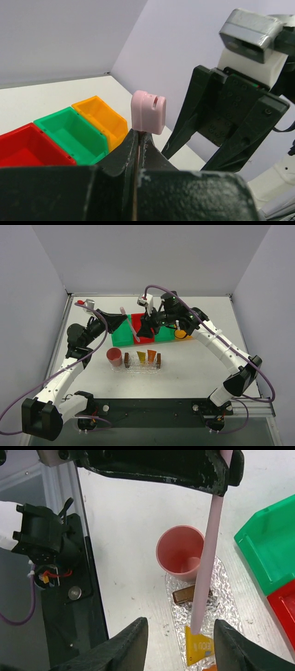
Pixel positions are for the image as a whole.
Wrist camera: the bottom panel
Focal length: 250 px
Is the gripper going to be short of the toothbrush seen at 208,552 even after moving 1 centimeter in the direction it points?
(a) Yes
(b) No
a
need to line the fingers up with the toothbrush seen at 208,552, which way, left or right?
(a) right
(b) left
a
